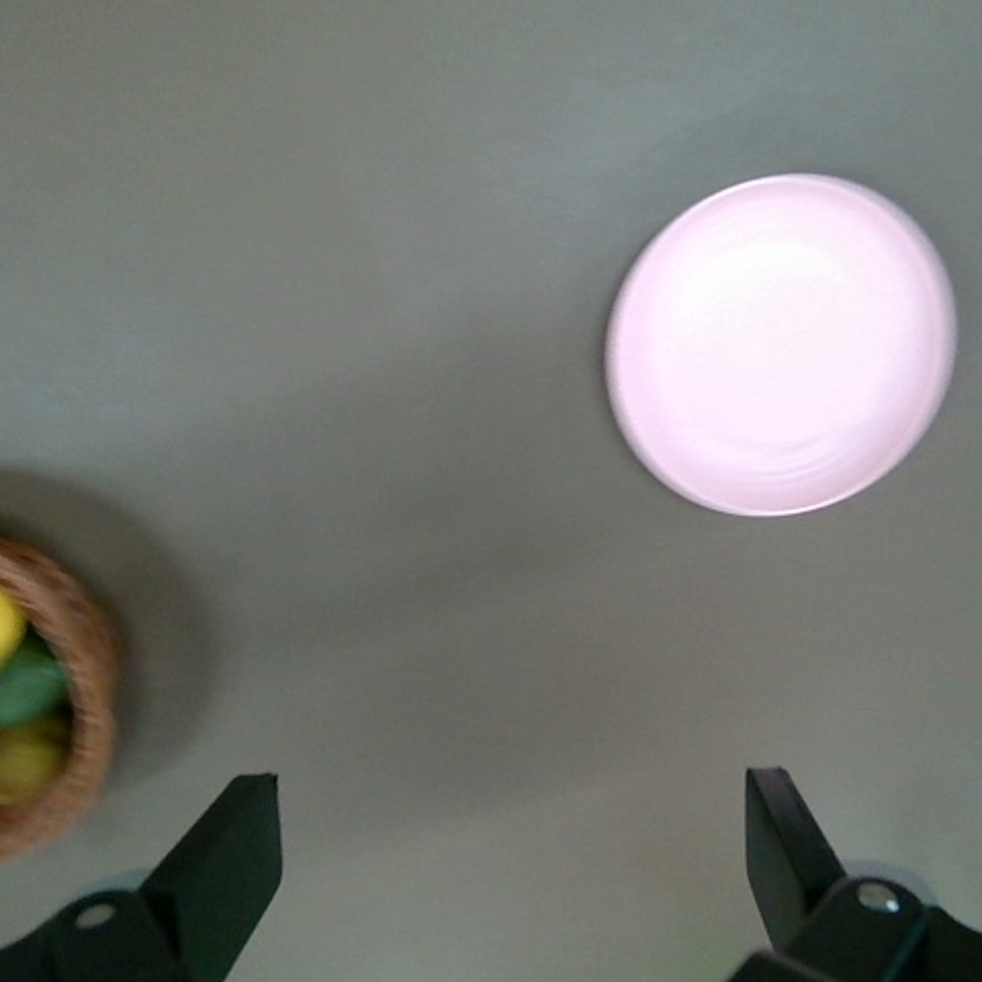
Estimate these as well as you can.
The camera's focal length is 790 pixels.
<question>If the end effector travels 40 cm straight along where it's pointed, does it stop short of the pink plate at <780, 346>? (Y/N)</question>
<answer>N</answer>
<question>If the end effector travels 10 cm straight along where it's pointed, does it stop short of the green avocado at <31, 686>? (Y/N)</question>
<answer>Y</answer>
<question>If the end effector travels 60 cm straight along where it's pointed, does it stop short of the basket at <50, 594>? (Y/N)</question>
<answer>N</answer>
<question>tell me up or down in the wrist image to point at the pink plate at <780, 346></question>
<answer>up</answer>
<question>The pink plate at <780, 346>, left or right of the fingertips, and how much? [cm]</question>
<answer>right 14.3 cm</answer>
<question>teleop check: sideways distance from claw to the green avocado at <31, 686>? [cm]</question>
<answer>left 30.2 cm</answer>
